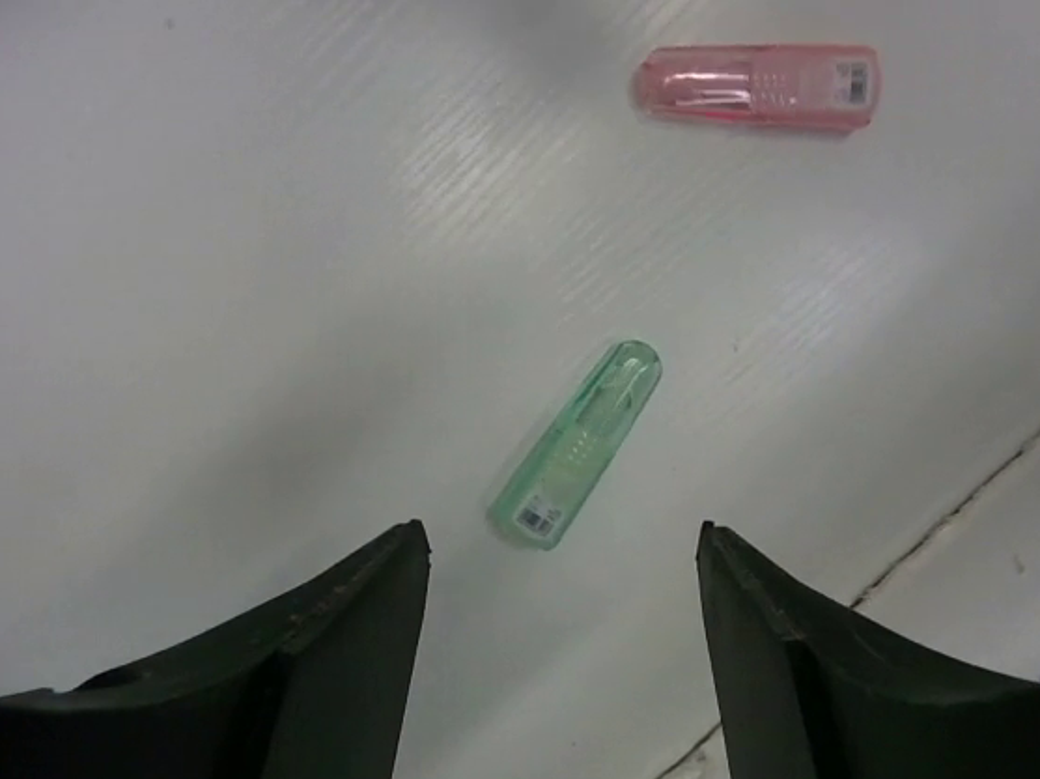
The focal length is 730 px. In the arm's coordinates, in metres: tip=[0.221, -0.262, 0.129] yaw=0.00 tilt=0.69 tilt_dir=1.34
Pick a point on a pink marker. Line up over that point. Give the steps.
Pink marker: pixel (787, 84)
Spot straight below the gripper: (510, 434)
Offset right in the picture ≈ 0.095 m
Offset up in the picture ≈ 0.118 m
Picture right, in the arm's axes = (cos(yaw), sin(yaw)) = (cos(0.00), sin(0.00)) = (1.000, 0.000)
Picture up, in the arm's axes = (-sin(yaw), cos(yaw)) = (0.000, 1.000)
Move = offset right · picture right + offset up · picture up = 0.095 · (1.000, 0.000) + 0.118 · (0.000, 1.000) = (0.095, 0.118) m
Goal = tip + move = (0.221, -0.262) + (0.095, 0.118) = (0.316, -0.144) m
Length of the move = √(0.095² + 0.118²) = 0.151 m
Lined up already (within 0.02 m)? 0.151 ≥ 0.02, so no
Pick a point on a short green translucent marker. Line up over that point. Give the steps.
Short green translucent marker: pixel (546, 490)
Spot straight below the gripper: (510, 434)
Offset right in the picture ≈ 0.012 m
Offset up in the picture ≈ -0.021 m
Picture right, in the arm's axes = (cos(yaw), sin(yaw)) = (cos(0.00), sin(0.00)) = (1.000, 0.000)
Picture up, in the arm's axes = (-sin(yaw), cos(yaw)) = (0.000, 1.000)
Move = offset right · picture right + offset up · picture up = 0.012 · (1.000, 0.000) + (-0.021) · (0.000, 1.000) = (0.012, -0.021) m
Goal = tip + move = (0.221, -0.262) + (0.012, -0.021) = (0.233, -0.283) m
Length of the move = √(0.012² + (-0.021)²) = 0.024 m
Lined up already (within 0.02 m)? 0.024 ≥ 0.02, so no
